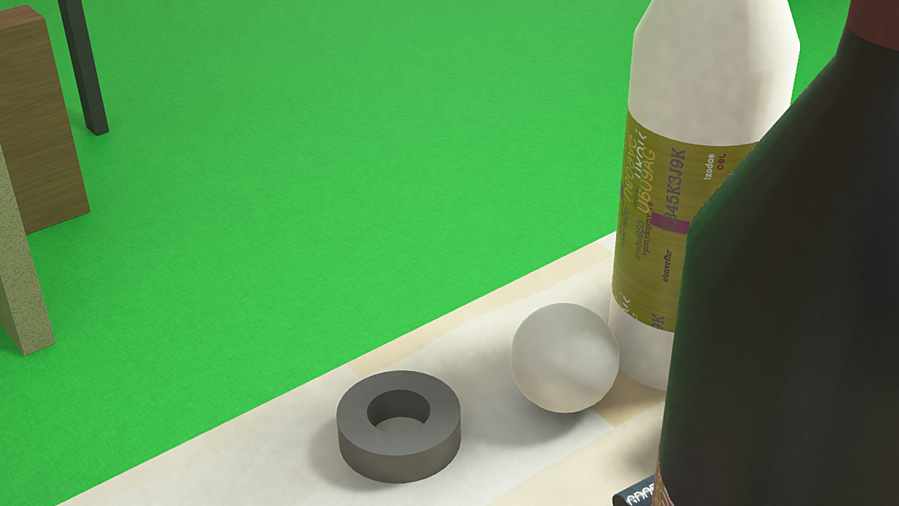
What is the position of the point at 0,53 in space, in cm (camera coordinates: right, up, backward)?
(-84.8, 37.7, -205.4)

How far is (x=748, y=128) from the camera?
19.49 inches

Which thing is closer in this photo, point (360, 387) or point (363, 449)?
point (363, 449)

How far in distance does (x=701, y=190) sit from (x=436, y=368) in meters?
0.18

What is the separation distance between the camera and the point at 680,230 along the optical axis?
0.53 meters

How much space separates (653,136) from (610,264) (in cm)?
18.2

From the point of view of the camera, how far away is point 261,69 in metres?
2.91

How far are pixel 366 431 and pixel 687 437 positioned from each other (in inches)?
10.37

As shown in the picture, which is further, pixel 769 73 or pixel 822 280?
pixel 769 73

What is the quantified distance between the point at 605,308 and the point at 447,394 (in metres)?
0.14

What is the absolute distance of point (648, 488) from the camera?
0.51 m

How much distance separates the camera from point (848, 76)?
0.25 m

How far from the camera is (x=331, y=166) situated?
2.48 meters

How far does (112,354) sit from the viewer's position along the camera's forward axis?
6.350 feet

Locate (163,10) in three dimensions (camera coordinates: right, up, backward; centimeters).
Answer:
(-85.9, 72.9, -326.9)

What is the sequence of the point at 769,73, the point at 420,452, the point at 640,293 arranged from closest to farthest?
1. the point at 769,73
2. the point at 420,452
3. the point at 640,293

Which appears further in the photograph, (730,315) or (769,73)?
(769,73)

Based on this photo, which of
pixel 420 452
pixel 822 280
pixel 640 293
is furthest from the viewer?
pixel 640 293

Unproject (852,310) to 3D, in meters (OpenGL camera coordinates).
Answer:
(0.091, -0.013, -0.245)

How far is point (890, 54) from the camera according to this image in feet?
0.77

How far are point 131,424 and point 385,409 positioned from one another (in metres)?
1.33

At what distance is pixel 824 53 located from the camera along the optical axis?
295.1 cm

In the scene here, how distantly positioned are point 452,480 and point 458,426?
2.7 centimetres
